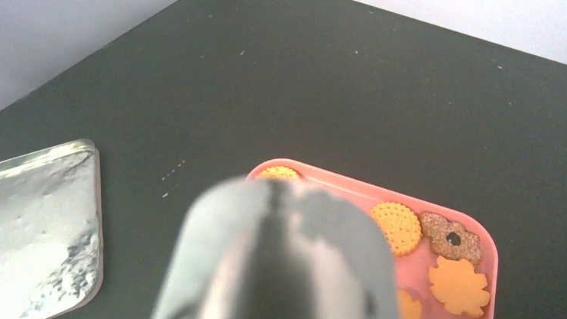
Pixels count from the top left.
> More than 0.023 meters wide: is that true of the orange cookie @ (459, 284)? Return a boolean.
True
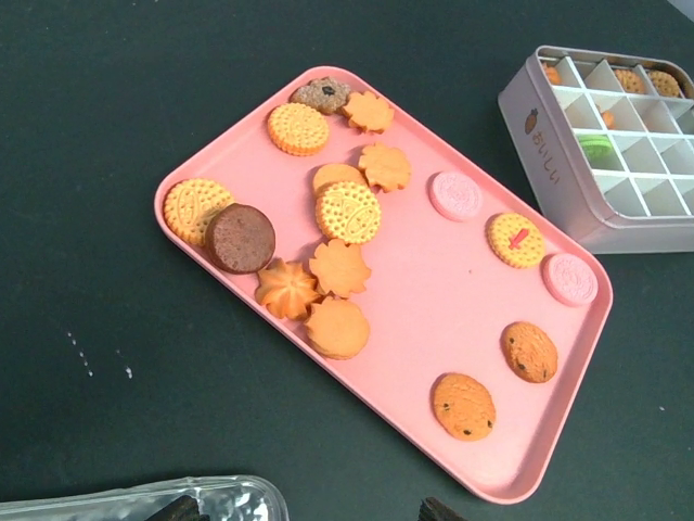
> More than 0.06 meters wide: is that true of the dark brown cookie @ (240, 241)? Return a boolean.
False
